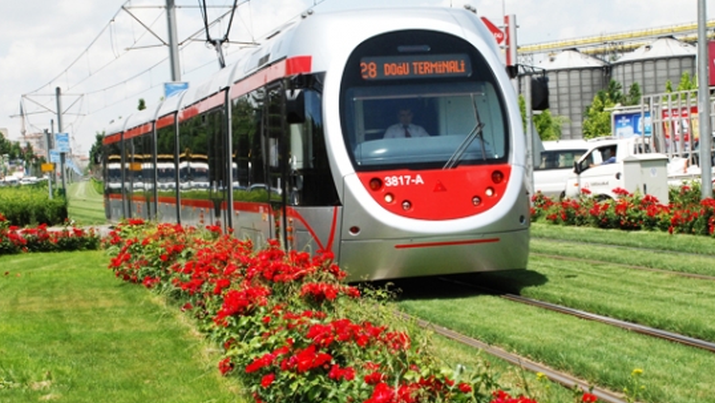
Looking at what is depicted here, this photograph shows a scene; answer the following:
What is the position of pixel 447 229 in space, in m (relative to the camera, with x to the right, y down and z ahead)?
(0.96, 0.30, 11.86)

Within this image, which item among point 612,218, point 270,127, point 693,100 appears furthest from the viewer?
point 693,100

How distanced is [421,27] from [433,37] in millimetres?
186

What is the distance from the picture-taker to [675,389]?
690 centimetres

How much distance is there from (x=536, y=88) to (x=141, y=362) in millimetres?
6466

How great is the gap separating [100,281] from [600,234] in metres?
9.16

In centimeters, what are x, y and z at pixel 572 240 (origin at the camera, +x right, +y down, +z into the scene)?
(388, 70, 2004)

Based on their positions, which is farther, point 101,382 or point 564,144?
point 564,144

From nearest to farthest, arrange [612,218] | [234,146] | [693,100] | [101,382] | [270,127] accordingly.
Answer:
1. [101,382]
2. [270,127]
3. [234,146]
4. [612,218]
5. [693,100]

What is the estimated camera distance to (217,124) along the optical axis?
18522 millimetres

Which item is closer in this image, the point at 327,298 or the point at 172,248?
the point at 327,298

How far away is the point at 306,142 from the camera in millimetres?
12369

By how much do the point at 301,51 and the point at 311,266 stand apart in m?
4.11

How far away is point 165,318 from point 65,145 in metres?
41.4

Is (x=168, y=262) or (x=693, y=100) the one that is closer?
(x=168, y=262)

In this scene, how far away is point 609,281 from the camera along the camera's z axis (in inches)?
505

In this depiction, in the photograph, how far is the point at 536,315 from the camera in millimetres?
10495

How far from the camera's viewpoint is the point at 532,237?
70.6 feet

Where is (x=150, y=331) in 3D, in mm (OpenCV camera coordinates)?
(-1991, 1255, 10699)

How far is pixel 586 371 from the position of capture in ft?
25.0

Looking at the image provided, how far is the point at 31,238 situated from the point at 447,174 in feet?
52.2

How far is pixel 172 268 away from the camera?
12.8 meters

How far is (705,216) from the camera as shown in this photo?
18.6 meters
